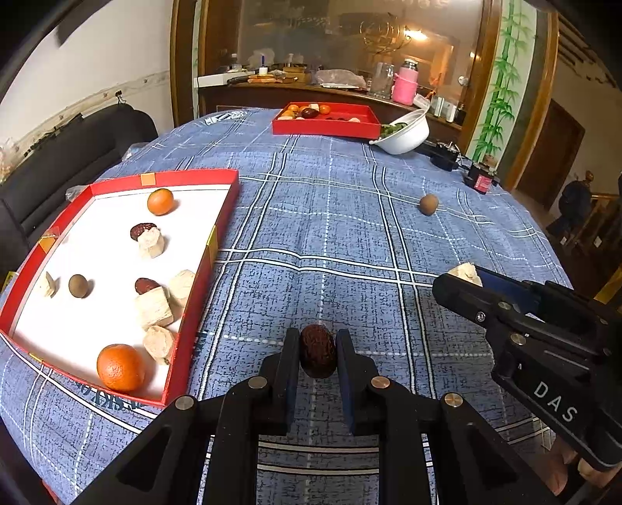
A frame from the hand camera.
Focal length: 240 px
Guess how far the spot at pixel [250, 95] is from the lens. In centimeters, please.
I'd estimate 78.3 centimeters.

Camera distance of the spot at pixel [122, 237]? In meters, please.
That's 0.201 meters.

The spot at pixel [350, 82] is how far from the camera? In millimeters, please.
That's 774 millimeters.

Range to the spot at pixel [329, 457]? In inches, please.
The spot at pixel [329, 457] sits about 4.3 inches away.

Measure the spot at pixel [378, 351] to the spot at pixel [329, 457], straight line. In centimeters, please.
I'd say 8.2 centimeters.

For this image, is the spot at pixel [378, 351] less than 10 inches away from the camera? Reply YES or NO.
YES.

